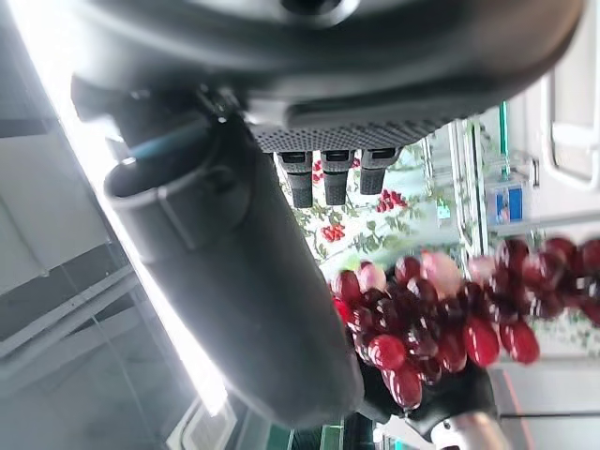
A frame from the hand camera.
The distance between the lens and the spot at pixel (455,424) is 28.1 centimeters.
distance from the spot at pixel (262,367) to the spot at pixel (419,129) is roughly 7.6 centimeters
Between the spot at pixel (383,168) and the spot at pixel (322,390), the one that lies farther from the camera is the spot at pixel (383,168).
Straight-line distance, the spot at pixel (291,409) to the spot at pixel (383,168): 11.7 centimeters.
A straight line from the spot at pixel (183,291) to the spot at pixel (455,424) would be 33.3 centimeters long.
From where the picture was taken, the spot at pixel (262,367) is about 7.6 centimeters away.
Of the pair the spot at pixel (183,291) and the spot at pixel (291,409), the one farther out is the spot at pixel (291,409).
